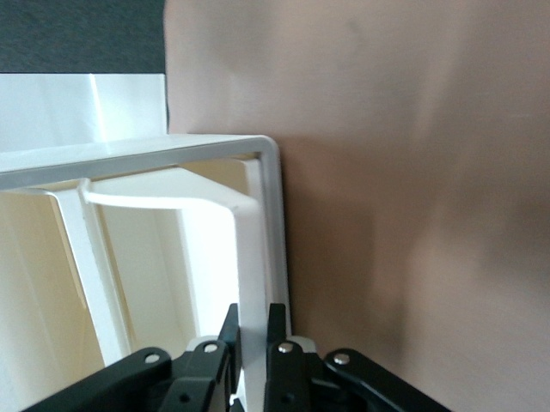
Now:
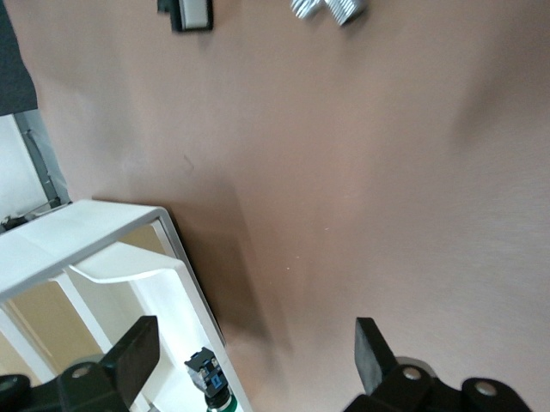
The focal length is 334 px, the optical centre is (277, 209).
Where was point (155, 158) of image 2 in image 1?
[284, 45]
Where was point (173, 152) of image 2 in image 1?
[325, 17]
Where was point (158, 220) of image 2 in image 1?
[258, 160]
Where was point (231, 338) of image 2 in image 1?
hidden
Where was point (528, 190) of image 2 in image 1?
out of view
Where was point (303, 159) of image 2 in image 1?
out of view
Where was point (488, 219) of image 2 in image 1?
out of view
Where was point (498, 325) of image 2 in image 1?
out of view
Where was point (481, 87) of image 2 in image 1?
out of view
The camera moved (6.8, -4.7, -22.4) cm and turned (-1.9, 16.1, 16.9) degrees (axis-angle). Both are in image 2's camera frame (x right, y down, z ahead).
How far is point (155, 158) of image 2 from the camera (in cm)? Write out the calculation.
Same point in image 1: (284, 45)
Lens distortion: small
With the camera's turn undone = (284, 45) rotated by (1.9, -16.1, -16.9) degrees = (134, 41)
Parallax in y = 41 - 158 = -117 px
Pixels from centre = 41 - 209 = -168 px
Depth = (focal length × move down - pixels from centre × move ahead) / parallax = (334 × (-4.7) - (-168) × (-22.4)) / (-117) = (-1569.8 - 3763.2) / (-117) = -5333 / (-117) = 45.6 cm
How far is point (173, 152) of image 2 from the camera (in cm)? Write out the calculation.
Same point in image 1: (325, 17)
Lens distortion: small
With the camera's turn undone = (325, 17) rotated by (1.9, -16.1, -16.9) degrees = (169, 5)
Parallax in y = 5 - 152 = -147 px
Pixels from centre = 5 - 209 = -204 px
Depth = (focal length × move down - pixels from centre × move ahead) / parallax = (334 × (-4.7) - (-204) × (-22.4)) / (-147) = (-1569.8 - 4569.6) / (-147) = -6139.4 / (-147) = 41.8 cm
